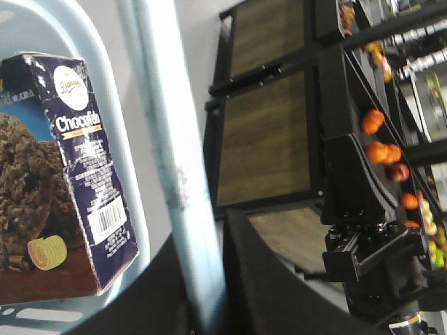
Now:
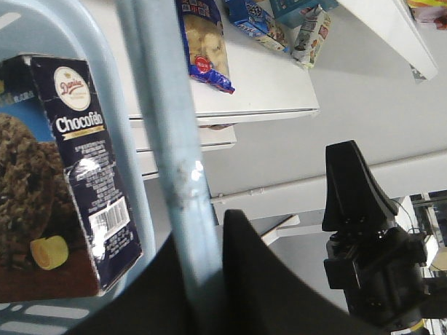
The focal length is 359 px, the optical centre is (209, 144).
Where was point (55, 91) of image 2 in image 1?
[55, 90]
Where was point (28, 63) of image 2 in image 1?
[29, 62]
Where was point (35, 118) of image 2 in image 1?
[34, 117]
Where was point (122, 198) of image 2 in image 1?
[119, 197]
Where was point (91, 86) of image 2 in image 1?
[88, 85]
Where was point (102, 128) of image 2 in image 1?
[99, 127]
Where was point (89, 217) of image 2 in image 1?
[88, 216]
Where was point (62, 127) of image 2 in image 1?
[62, 127]
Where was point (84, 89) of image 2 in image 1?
[82, 88]
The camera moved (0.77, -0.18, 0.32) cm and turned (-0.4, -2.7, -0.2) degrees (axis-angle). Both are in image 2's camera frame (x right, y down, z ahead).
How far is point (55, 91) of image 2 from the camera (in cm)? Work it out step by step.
Same point in image 1: (55, 90)
Lens distortion: small
Without the rotation = (55, 90) rotated by (0.4, 2.7, 0.2) degrees = (75, 88)
Disparity in x = 75 - 55 = 20 px
Pixels from centre = 75 - 209 = -134 px
Depth = (focal length * move right - pixels from centre * move ahead) / disparity = (359 * 0.77 - (-134) * 0.32) / 20 = (276.43 - (-42.88)) / 20 = 319.31 / 20 = 16.0 cm
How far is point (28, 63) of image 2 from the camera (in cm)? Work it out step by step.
Same point in image 1: (29, 62)
Lens distortion: small
Without the rotation = (29, 62) rotated by (0.4, 2.7, 0.2) degrees = (50, 61)
Disparity in x = 50 - 28 = 22 px
Pixels from centre = 50 - 209 = -159 px
Depth = (focal length * move right - pixels from centre * move ahead) / disparity = (359 * 0.77 - (-159) * 0.32) / 22 = (276.43 - (-50.88)) / 22 = 327.31 / 22 = 14.9 cm
